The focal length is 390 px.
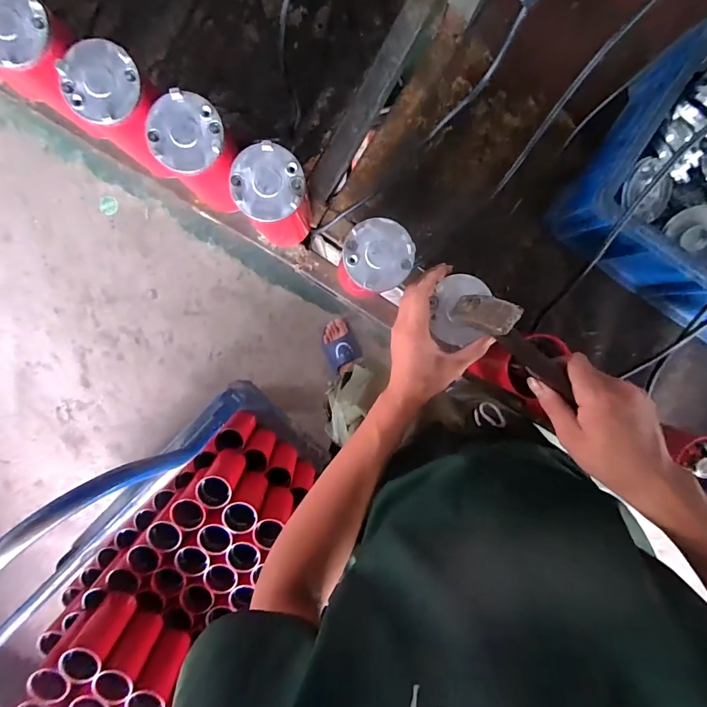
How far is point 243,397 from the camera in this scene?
1.145 m

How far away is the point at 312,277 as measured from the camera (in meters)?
0.587

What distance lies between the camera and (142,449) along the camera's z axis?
1.462 metres

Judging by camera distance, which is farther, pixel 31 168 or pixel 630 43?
pixel 31 168

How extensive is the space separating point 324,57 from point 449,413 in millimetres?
516

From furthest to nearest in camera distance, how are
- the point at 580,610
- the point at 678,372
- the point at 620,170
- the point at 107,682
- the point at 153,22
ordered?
the point at 107,682 → the point at 678,372 → the point at 153,22 → the point at 620,170 → the point at 580,610

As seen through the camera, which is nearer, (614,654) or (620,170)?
(614,654)

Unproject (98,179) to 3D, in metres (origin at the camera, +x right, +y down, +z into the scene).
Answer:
(-0.847, -0.579, 1.297)

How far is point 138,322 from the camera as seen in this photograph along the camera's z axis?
1385mm

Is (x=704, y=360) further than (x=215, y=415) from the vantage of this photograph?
No

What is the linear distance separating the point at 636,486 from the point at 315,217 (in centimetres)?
48.7

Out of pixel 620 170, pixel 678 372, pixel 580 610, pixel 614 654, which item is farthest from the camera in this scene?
pixel 678 372

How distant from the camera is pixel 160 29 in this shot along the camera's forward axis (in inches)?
20.71

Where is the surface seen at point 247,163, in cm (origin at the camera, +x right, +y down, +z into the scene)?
(-10.8, -19.2, 39.4)

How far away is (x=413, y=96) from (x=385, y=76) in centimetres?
4.7

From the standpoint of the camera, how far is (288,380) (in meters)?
1.443

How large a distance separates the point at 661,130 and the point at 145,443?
5.363 feet

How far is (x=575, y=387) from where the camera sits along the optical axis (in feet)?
1.150

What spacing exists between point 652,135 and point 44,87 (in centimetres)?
67.3

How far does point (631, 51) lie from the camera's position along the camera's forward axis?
1.776 ft

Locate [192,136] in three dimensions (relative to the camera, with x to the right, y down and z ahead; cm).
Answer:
(-16.0, -21.6, 38.7)

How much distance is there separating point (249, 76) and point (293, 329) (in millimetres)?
924

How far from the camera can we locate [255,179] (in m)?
0.396
